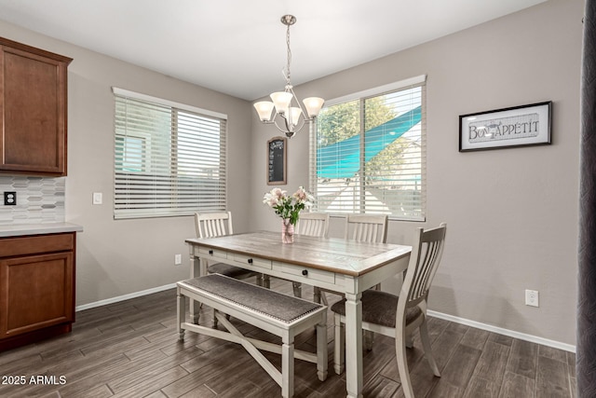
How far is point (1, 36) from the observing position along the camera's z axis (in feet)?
8.00

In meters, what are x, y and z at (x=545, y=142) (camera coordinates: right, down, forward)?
(1.91, -0.44, 2.30)

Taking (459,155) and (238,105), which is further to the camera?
(238,105)

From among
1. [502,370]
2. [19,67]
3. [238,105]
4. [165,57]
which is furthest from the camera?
[238,105]

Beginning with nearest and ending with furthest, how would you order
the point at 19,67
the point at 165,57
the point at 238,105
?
the point at 19,67 → the point at 165,57 → the point at 238,105

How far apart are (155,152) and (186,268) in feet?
5.03

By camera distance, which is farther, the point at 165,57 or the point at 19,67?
the point at 165,57

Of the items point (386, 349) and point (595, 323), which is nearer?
point (595, 323)

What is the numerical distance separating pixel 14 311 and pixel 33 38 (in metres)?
2.38

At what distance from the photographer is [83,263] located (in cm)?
304

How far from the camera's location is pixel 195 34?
278 centimetres

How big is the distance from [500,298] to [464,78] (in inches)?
76.9

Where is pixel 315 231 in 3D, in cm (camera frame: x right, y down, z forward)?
(18, 34, 311)

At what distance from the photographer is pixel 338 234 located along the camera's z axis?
11.8 feet

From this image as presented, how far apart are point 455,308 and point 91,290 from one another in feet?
11.9

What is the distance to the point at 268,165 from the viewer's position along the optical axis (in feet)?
14.6

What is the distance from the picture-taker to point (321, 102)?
7.86 feet

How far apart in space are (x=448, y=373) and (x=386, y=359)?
1.28 feet

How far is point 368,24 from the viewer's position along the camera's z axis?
2617 mm

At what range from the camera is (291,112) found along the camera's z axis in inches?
98.3

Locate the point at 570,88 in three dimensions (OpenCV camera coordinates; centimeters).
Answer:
(203, -83, 222)

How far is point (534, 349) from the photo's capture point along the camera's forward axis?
2.26 metres

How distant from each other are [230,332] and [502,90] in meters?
2.98
